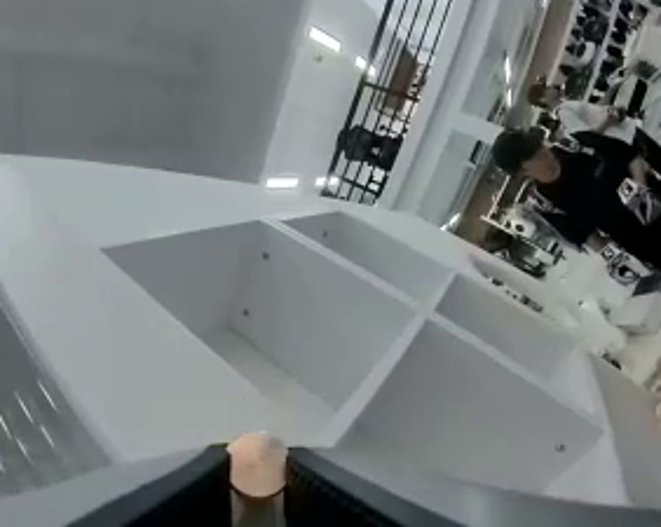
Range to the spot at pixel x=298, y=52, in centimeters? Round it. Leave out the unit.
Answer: 505
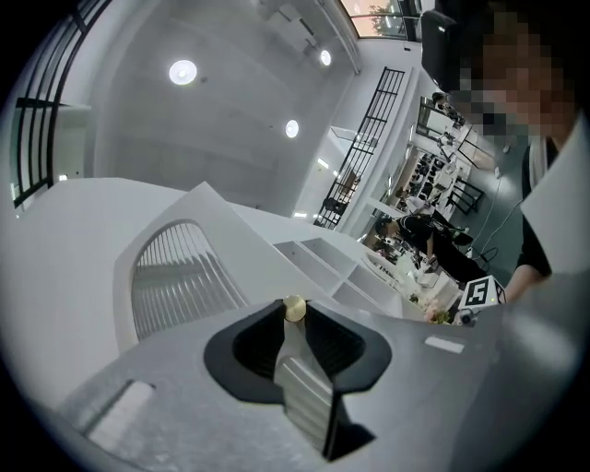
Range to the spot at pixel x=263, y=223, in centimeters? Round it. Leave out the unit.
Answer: 153
